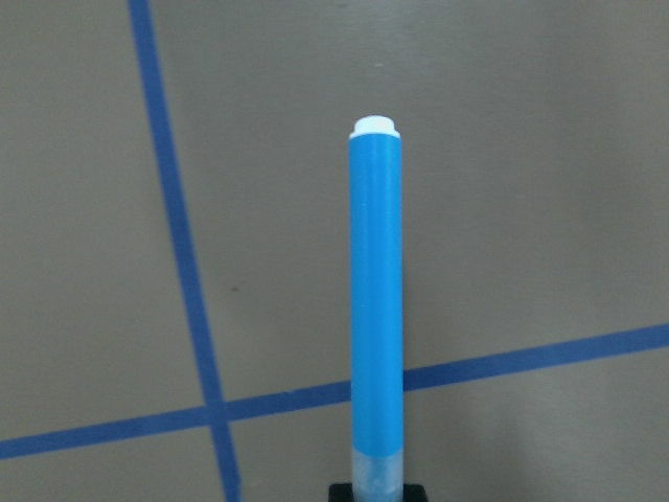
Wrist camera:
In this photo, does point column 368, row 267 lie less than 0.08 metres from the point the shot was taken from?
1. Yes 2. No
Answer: 2
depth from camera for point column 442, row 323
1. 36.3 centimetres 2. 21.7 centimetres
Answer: 2
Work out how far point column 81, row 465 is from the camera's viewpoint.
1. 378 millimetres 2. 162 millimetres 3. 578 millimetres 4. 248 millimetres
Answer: 4
